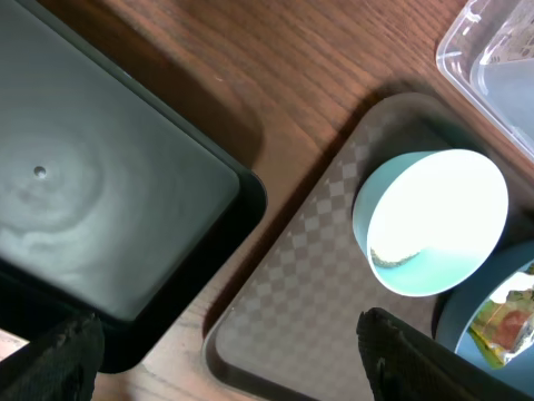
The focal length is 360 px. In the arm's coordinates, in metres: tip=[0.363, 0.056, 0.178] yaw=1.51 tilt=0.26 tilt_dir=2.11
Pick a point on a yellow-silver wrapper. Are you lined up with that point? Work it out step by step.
Yellow-silver wrapper: pixel (512, 319)
Where the gripper would land: (173, 170)
Offset right in the image: about 0.296 m
Offset up in the image: about -0.137 m
Image right, in the arm's axes = (cos(yaw), sin(yaw)) = (cos(1.51), sin(1.51)) = (0.061, 0.998)
Image up, in the arm's axes = (-sin(yaw), cos(yaw)) = (-0.998, 0.061)
Move = offset right * image right + offset up * image up = 0.296 * (0.061, 0.998) + (-0.137) * (-0.998, 0.061) = (0.155, 0.287) m
Goal = tip + move = (0.363, 0.056) + (0.155, 0.287) = (0.518, 0.343) m
Length of the move = sqrt(0.155^2 + 0.287^2) = 0.326 m
Lined up (within 0.02 m)? 0.326 >= 0.02, so no
